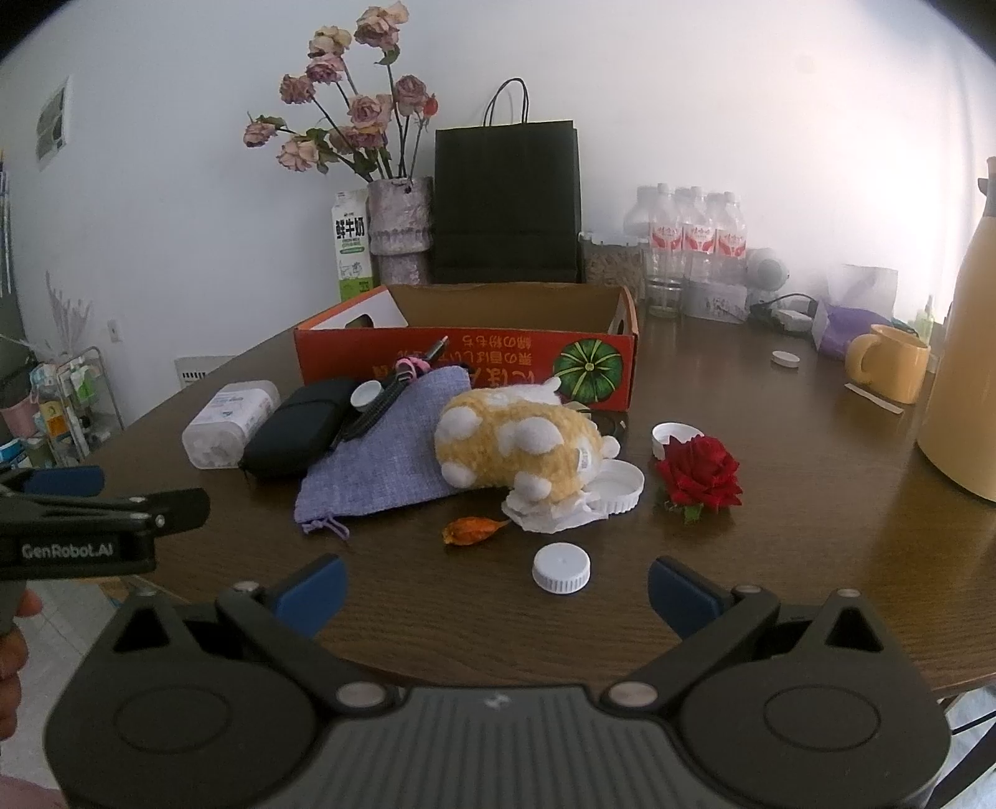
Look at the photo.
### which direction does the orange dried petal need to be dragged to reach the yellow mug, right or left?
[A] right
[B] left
[A] right

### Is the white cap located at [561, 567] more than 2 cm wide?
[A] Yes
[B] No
[A] Yes

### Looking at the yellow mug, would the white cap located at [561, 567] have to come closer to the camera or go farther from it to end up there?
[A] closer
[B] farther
[B] farther

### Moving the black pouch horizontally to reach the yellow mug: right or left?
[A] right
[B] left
[A] right

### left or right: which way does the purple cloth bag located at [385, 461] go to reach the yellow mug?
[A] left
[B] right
[B] right

